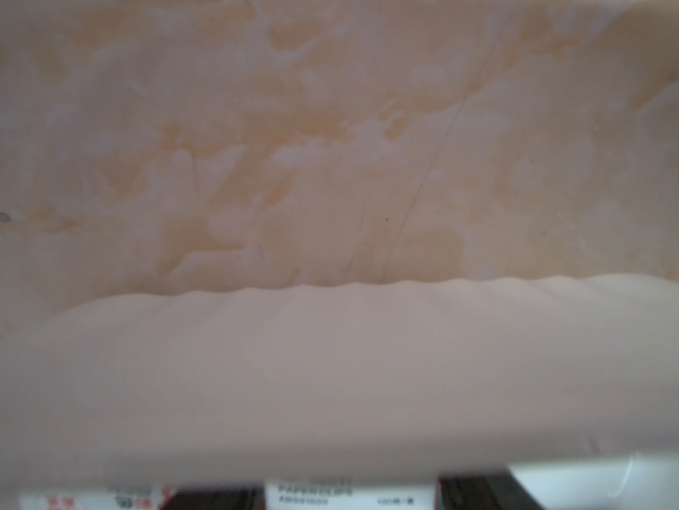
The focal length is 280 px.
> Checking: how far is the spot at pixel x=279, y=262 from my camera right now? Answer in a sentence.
The spot at pixel x=279, y=262 lies at roughly 0.094 m from the camera.
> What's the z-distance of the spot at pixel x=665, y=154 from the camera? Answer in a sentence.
The distance between the camera and the spot at pixel x=665, y=154 comes out to 0.084 m.
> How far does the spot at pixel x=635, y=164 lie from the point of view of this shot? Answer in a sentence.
The spot at pixel x=635, y=164 is at a depth of 0.085 m.
